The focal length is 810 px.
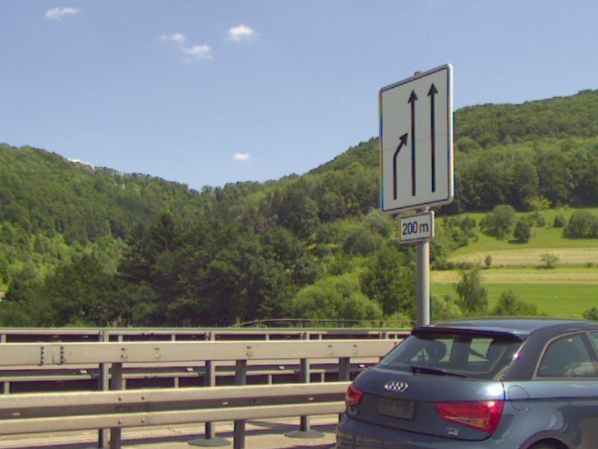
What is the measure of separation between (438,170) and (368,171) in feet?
3.11

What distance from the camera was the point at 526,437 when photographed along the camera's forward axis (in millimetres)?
5547

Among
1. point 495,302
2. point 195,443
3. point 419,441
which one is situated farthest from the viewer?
point 495,302

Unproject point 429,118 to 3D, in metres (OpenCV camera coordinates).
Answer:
(1.56, -1.23, 10.22)

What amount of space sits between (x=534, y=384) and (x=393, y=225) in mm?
5092

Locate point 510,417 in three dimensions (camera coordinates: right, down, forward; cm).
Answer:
(138, 122, 537)

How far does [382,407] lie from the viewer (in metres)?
5.30

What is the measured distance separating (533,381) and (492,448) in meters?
0.69

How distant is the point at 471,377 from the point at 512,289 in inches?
2949

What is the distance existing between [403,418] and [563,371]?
1.42 metres

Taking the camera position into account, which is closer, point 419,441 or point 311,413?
point 419,441

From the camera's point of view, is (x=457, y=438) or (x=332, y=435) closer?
(x=457, y=438)

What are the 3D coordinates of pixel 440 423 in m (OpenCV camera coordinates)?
(0.89, 1.21, 5.14)

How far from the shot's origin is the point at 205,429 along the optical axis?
29.3 feet

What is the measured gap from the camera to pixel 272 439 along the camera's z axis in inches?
347

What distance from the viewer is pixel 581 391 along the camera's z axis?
580cm

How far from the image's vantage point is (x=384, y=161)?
34.9 ft

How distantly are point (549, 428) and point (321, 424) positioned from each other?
1.56m

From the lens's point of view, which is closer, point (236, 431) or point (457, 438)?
point (457, 438)

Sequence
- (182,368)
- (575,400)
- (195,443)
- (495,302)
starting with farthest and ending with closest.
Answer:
(495,302)
(182,368)
(195,443)
(575,400)

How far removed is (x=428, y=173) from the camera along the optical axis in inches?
399

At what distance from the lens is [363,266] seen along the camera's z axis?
79365 mm

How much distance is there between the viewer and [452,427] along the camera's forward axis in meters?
5.05
